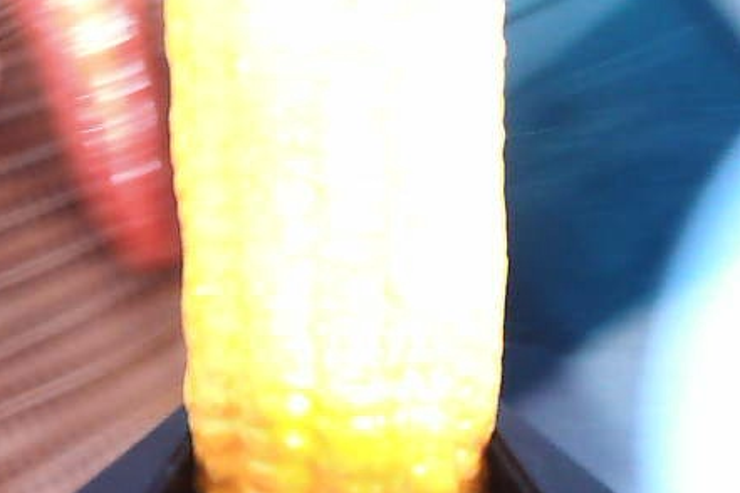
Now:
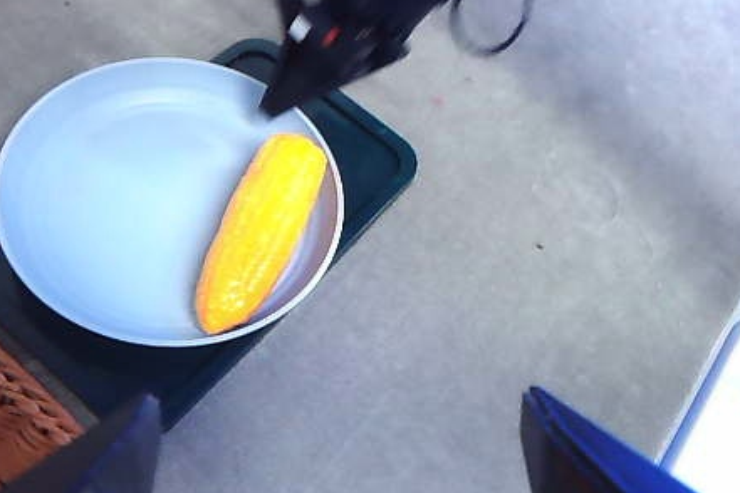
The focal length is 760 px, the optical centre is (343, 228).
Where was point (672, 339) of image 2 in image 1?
out of view
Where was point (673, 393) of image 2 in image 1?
out of view
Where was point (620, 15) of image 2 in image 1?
out of view
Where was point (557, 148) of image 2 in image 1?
out of view
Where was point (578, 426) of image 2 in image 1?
on the gripper
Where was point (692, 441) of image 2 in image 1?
out of view
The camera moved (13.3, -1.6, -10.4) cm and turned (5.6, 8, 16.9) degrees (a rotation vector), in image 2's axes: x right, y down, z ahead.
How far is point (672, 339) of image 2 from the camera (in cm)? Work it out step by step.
Match in image 1: out of view, so can't triangulate
Depth by eye ≈ 50.8 cm
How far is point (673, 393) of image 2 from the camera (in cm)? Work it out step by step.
Match in image 1: out of view, so can't triangulate
Depth by eye ≈ 48.7 cm
